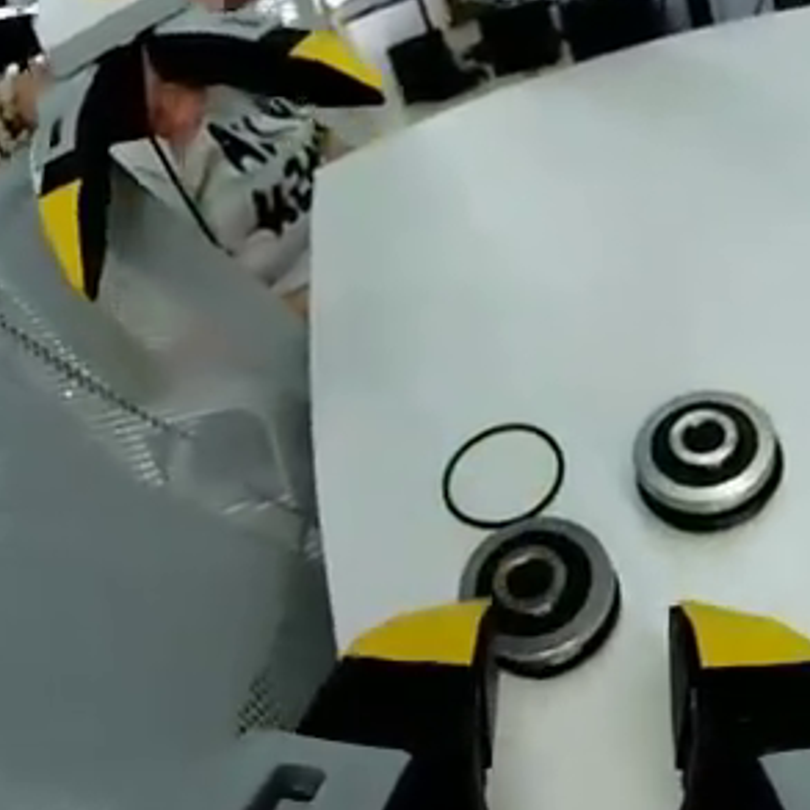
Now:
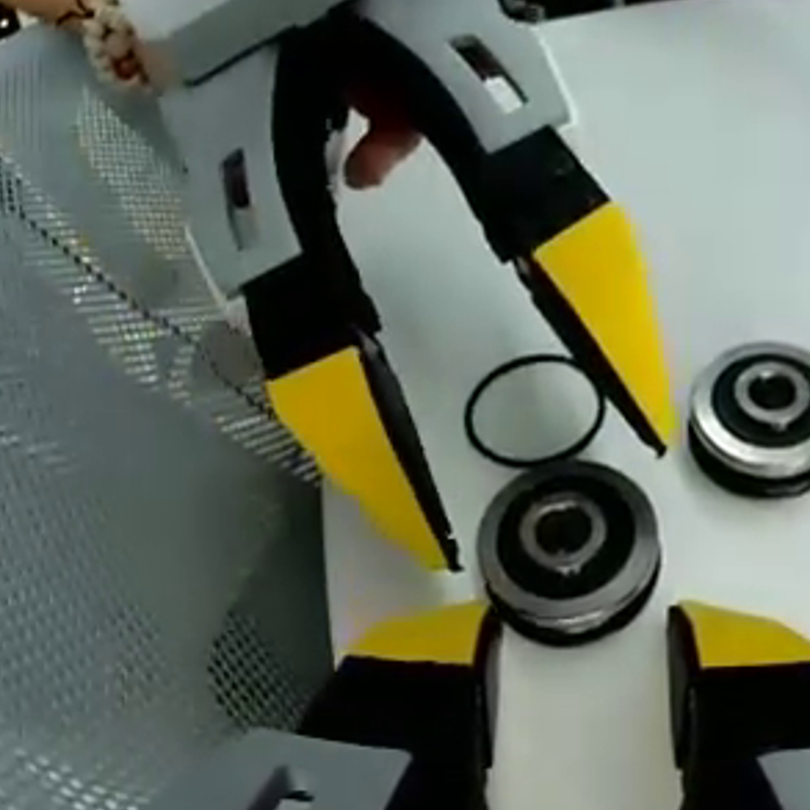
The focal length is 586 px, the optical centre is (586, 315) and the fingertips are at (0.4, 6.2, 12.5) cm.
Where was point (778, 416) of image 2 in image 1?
[711, 458]
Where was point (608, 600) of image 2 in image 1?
[576, 634]
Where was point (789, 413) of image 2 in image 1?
[721, 454]
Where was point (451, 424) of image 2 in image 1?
[432, 493]
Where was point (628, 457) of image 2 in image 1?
[584, 510]
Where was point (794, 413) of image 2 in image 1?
[726, 453]
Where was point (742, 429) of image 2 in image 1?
[680, 474]
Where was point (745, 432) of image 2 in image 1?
[683, 476]
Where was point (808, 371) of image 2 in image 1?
[736, 414]
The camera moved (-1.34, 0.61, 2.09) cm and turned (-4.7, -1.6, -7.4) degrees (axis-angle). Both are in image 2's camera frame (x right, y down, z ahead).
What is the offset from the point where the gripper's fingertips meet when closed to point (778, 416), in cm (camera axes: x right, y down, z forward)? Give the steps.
In image 1: (711, 458)
Lens distortion: too large to triangulate
Depth ≈ 13.8 cm
Right of the camera ≈ 4.7 cm
Down from the camera ≈ 2.5 cm
Offset = (right, down, depth) - fingertips = (4.7, 2.5, 13.8) - (0.4, 6.2, 12.5) = (4.3, -3.7, 1.3) cm
Between the fingers? no
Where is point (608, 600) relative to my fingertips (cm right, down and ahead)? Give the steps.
In image 1: (576, 634)
Lens distortion: too large to triangulate
Depth ≈ 11.3 cm
Right of the camera ≈ 0.5 cm
Down from the camera ≈ 6.0 cm
Offset = (right, down, depth) - fingertips = (0.5, 6.0, 11.3) - (0.4, 6.2, 12.5) = (0.1, -0.2, -1.2) cm
Between the fingers? yes
